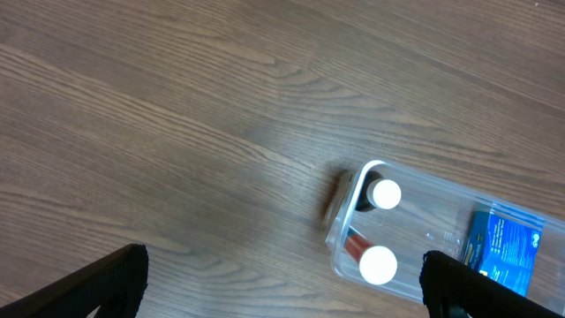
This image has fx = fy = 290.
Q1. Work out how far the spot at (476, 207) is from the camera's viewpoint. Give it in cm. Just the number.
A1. 41

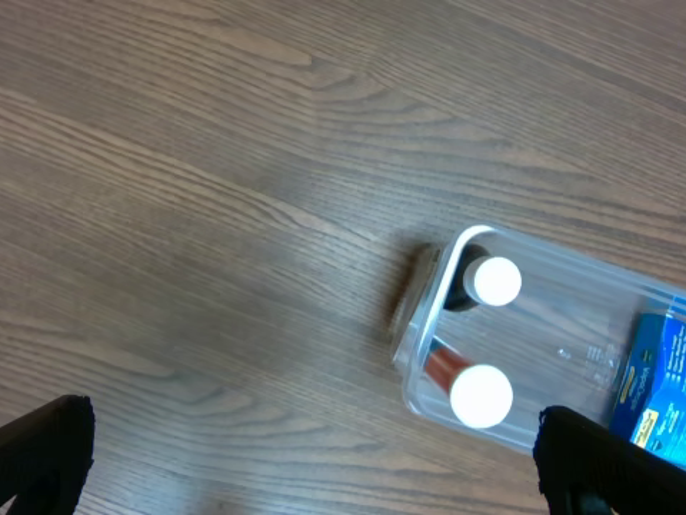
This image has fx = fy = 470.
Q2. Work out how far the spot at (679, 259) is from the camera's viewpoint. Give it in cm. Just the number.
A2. 43

